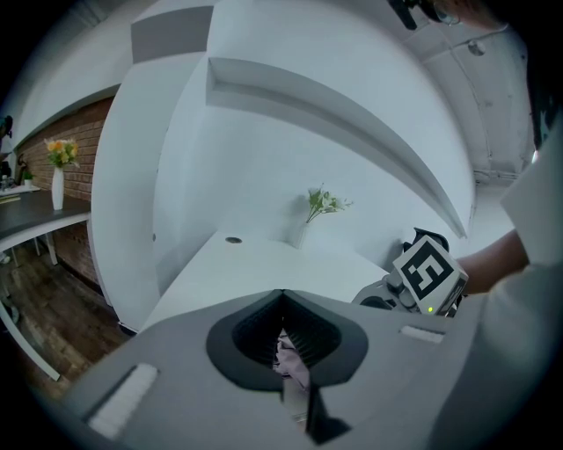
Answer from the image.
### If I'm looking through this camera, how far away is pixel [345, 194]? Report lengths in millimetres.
675 mm

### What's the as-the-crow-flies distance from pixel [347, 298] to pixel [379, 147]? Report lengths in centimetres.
89.4 cm

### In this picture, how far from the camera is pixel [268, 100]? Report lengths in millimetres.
490 mm

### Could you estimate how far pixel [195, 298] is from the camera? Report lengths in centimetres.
19.9 cm

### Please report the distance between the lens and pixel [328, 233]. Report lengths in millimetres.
704 mm

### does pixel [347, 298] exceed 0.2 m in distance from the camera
Yes

